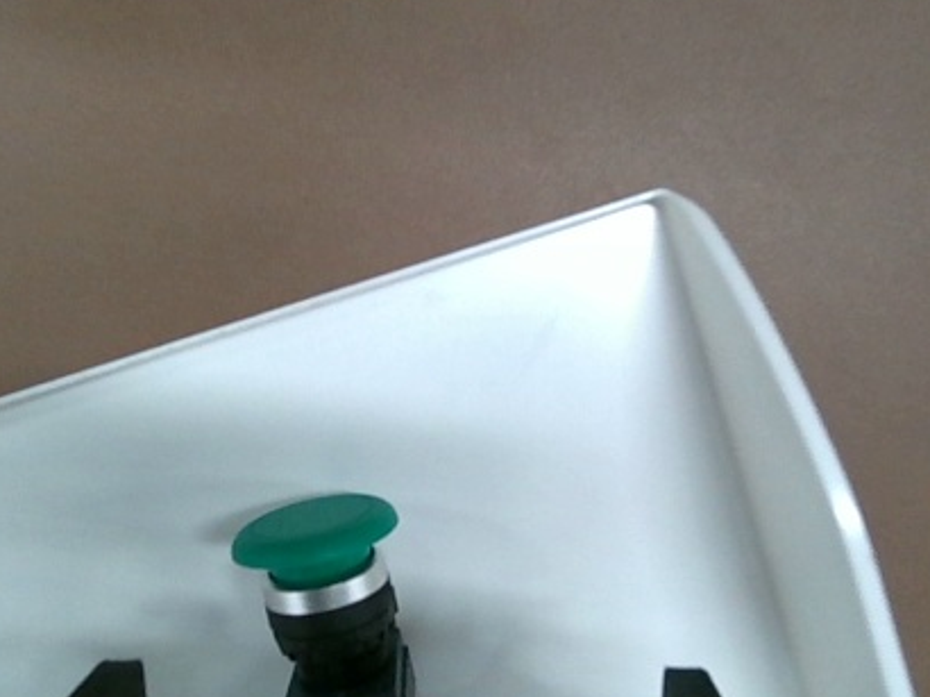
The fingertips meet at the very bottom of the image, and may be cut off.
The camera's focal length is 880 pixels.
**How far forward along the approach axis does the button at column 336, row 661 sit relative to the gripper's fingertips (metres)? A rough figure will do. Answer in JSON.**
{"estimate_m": 0.05}

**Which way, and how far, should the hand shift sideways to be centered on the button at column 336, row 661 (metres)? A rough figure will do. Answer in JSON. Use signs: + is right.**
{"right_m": -0.02}

